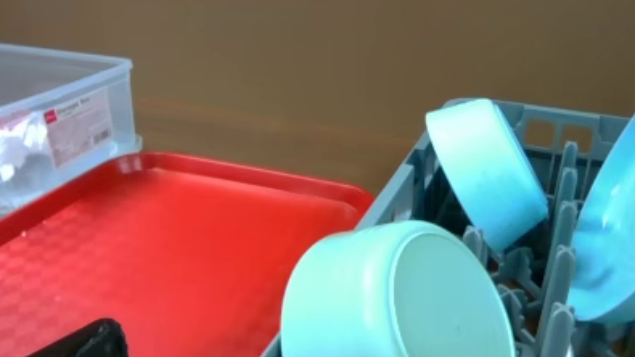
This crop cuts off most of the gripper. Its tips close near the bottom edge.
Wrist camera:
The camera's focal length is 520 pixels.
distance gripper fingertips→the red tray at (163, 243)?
388 millimetres
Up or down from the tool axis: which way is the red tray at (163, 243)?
down
